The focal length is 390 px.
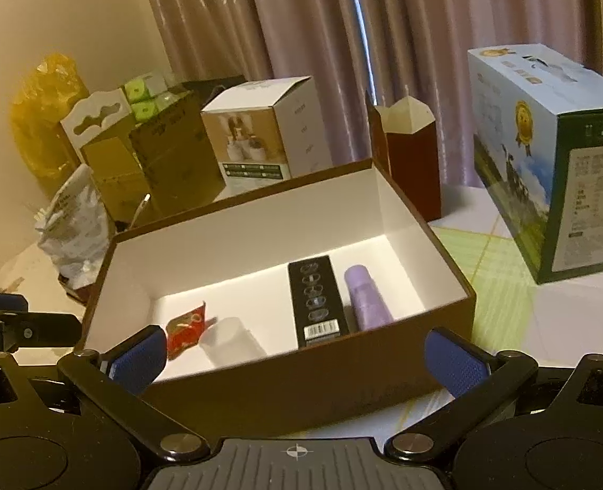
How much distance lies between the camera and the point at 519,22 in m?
0.95

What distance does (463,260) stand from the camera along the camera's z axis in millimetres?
445

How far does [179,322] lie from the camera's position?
0.43 meters

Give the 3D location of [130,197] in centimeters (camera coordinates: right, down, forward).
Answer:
(-54.0, -15.0, 116.8)

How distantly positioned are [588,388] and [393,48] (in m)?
1.36

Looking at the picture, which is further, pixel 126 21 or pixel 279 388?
pixel 126 21

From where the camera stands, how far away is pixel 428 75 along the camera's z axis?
3.982 ft

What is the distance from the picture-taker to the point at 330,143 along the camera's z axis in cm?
156.1

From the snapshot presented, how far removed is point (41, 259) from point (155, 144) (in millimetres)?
701

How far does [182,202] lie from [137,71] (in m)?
0.92

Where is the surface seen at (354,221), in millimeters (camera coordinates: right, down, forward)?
(67, -29, 495)

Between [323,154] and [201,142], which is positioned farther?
[201,142]

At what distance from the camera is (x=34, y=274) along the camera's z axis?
48.60 inches

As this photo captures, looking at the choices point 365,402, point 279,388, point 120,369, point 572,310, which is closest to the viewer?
point 120,369

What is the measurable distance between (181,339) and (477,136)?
488mm

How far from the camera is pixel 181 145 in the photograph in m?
1.25

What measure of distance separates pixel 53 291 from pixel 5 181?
589 millimetres

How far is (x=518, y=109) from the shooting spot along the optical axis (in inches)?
13.79

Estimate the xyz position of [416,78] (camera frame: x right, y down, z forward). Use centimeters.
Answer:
(40.3, -58.0, 126.2)

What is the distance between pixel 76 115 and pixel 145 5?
2.681ft

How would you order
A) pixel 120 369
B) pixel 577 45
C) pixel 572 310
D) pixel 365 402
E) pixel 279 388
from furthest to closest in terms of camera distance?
pixel 577 45 > pixel 572 310 > pixel 365 402 > pixel 279 388 > pixel 120 369

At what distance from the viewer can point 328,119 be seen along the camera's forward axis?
151.3 cm

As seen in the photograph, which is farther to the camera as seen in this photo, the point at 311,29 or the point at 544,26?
the point at 311,29
